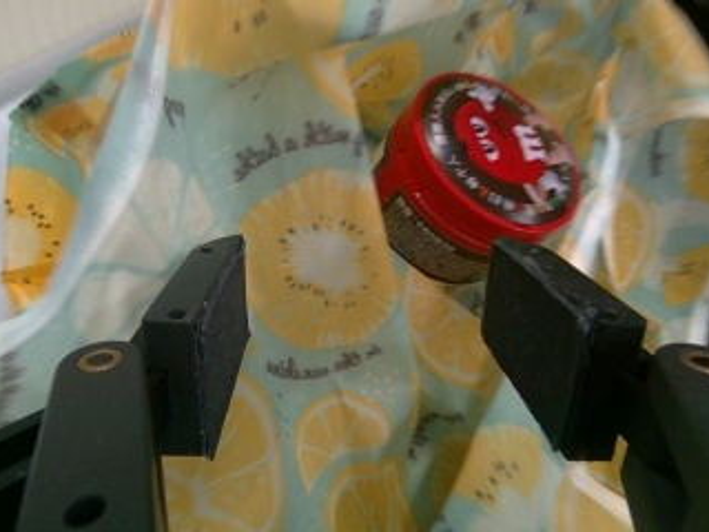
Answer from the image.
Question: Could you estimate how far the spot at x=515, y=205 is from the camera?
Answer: 5.9 inches

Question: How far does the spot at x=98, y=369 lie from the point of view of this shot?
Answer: 2.5 inches

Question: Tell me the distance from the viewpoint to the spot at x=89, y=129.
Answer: 6.4 inches

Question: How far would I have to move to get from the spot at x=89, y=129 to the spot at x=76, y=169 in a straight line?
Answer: 0.6 inches

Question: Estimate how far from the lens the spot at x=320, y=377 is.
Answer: 6.2 inches

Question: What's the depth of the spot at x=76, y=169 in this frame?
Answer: 6.1 inches

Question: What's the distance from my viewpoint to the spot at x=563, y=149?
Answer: 6.9 inches

